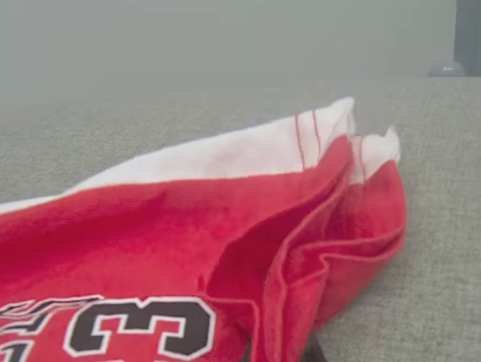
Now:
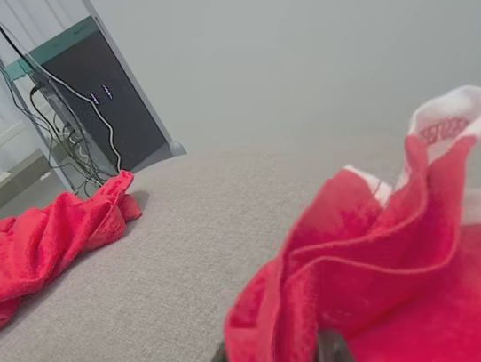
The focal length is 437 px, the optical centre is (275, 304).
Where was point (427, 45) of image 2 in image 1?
out of view
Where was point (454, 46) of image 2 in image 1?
[165, 0]
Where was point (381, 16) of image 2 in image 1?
out of view
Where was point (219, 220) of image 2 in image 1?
out of view
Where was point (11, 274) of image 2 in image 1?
out of view
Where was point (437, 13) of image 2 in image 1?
out of view
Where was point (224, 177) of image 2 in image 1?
out of view
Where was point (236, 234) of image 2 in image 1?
out of view
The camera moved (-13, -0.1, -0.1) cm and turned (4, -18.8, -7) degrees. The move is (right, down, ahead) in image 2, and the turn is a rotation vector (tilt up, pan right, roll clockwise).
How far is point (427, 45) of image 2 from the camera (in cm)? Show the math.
In image 1: out of view, so can't triangulate
Estimated depth ≈ 52.6 cm
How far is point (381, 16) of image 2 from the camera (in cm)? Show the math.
In image 1: out of view, so can't triangulate
Estimated depth ≈ 53.4 cm
